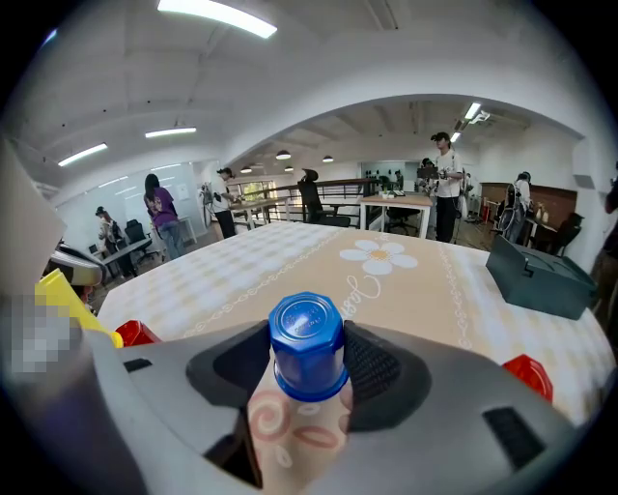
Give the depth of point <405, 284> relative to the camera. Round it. about 22 centimeters
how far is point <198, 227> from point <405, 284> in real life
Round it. about 490 centimeters
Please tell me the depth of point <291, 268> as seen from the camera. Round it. about 30 centimeters
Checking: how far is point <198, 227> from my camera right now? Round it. about 360 centimeters
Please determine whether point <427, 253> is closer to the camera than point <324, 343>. no
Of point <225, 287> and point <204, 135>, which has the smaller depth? point <225, 287>
